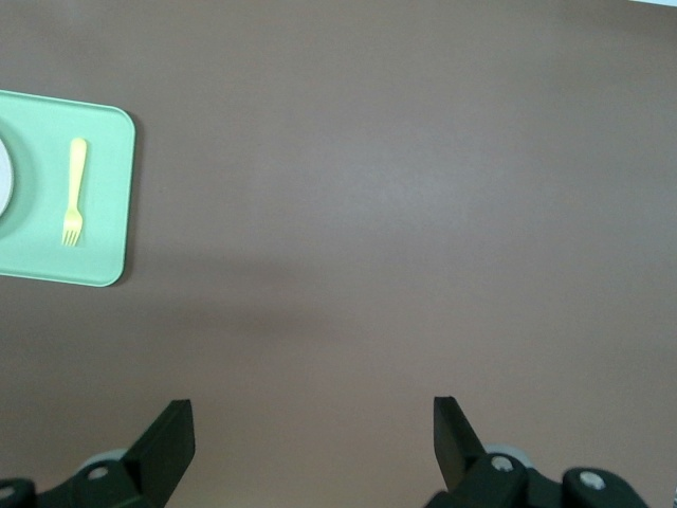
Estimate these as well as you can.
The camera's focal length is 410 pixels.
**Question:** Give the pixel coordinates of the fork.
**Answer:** (74,191)

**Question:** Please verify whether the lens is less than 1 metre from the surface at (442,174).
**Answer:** yes

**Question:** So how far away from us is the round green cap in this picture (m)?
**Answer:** The camera can't see the round green cap from here.

